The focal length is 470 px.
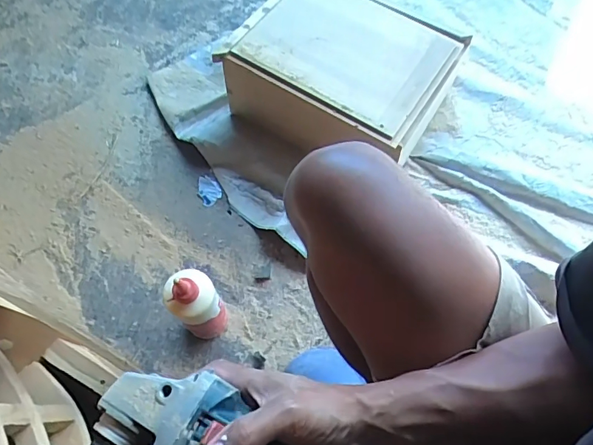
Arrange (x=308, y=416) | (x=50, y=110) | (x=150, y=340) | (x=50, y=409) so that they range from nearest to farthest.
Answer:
(x=308, y=416) < (x=50, y=409) < (x=150, y=340) < (x=50, y=110)

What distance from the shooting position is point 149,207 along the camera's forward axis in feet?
2.801

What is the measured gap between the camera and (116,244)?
0.818 metres

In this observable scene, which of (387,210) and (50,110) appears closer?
(387,210)

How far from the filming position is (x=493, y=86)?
3.168 feet

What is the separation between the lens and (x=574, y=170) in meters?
0.878

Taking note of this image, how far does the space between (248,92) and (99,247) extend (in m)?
0.383

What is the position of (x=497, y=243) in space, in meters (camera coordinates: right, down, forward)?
(0.356, 0.037, 0.821)

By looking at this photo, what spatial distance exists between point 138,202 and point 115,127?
0.596 ft

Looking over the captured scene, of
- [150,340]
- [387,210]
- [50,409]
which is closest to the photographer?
[387,210]

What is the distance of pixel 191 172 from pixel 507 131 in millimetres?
626

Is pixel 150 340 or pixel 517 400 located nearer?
pixel 517 400

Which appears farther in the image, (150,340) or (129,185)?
(129,185)

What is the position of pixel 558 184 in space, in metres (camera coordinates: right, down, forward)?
(0.486, -0.071, 0.858)

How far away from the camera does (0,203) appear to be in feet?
2.801

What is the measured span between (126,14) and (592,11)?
1063 mm

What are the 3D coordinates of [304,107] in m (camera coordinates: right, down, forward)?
(0.013, -0.196, 0.798)

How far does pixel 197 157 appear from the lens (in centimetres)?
88.5

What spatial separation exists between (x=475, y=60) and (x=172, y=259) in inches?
29.33

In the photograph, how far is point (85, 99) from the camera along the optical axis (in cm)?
95.6

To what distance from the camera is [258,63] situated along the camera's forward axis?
2.630 feet

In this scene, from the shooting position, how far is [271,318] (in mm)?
766

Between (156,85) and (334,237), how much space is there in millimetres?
745
